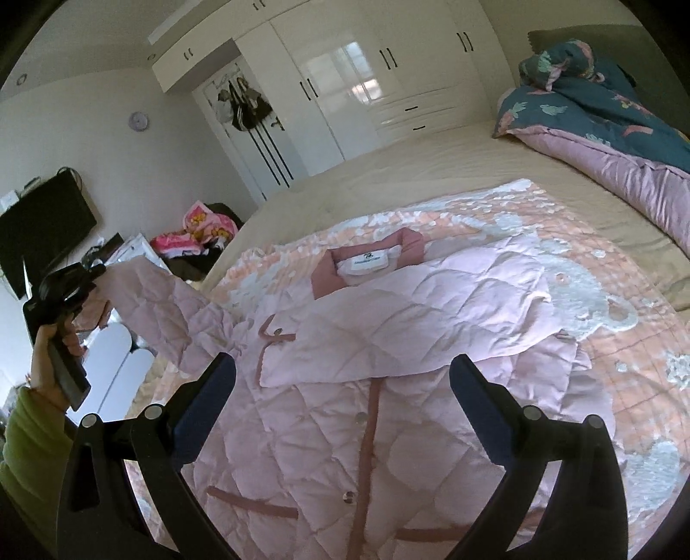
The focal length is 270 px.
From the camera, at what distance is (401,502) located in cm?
18.0

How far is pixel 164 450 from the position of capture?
0.160ft

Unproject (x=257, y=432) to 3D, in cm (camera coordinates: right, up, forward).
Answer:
(-11.7, -20.4, 30.8)

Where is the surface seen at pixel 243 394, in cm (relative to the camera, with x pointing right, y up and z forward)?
(-16.1, -17.9, 37.8)

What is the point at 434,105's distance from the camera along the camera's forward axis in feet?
6.421

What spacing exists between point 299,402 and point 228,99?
3.376 metres

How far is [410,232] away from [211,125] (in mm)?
3375

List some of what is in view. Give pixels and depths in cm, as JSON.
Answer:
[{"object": "pale pink quilted jacket", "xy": [345, 431], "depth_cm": 27.3}]

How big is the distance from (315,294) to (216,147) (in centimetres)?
319.1

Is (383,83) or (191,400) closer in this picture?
(191,400)

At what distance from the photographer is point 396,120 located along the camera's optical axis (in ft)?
6.936

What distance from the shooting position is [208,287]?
0.879 m

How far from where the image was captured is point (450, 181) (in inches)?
28.84

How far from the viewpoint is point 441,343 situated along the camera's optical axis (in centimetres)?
27.7

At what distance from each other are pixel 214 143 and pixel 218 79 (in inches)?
34.06

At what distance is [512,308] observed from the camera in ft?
0.877

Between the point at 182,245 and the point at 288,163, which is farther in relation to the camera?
the point at 288,163

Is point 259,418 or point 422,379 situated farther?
point 259,418
